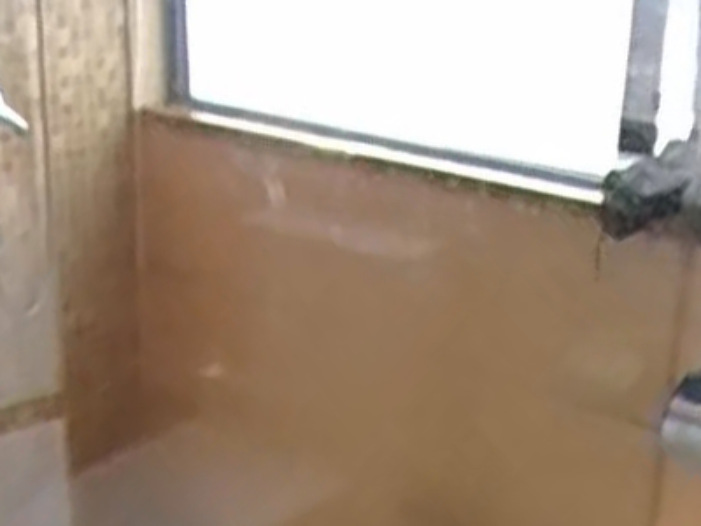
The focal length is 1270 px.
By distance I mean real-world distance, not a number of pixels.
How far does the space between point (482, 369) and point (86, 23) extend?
2.366 ft

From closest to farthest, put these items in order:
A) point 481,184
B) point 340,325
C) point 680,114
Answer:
point 680,114 → point 481,184 → point 340,325

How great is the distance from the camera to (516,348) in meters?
1.815

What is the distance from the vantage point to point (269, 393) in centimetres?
180.6

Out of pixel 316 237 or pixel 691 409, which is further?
pixel 316 237

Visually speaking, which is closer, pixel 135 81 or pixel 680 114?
pixel 680 114

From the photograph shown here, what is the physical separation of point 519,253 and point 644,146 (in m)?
0.274

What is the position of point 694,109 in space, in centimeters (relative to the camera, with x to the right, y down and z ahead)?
(39.6, -17.6, 149.1)

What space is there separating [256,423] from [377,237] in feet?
1.094

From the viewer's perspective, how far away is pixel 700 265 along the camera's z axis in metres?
1.387

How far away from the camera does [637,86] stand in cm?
149.2

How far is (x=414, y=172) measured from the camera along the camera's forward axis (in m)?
1.663

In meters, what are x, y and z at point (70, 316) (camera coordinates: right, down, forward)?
(-0.381, 0.073, 1.720)

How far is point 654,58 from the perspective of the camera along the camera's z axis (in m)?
1.476

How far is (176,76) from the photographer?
1726 millimetres

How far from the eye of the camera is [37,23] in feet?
5.069

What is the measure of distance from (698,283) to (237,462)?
2.453 ft

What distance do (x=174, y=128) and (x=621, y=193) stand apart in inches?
25.06

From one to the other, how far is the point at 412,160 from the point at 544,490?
0.459 meters

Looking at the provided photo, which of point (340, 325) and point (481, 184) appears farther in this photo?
point (340, 325)

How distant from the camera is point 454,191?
169.2cm

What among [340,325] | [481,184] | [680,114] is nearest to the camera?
[680,114]

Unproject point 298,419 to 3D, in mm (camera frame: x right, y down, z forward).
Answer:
(-75, 228, 1836)
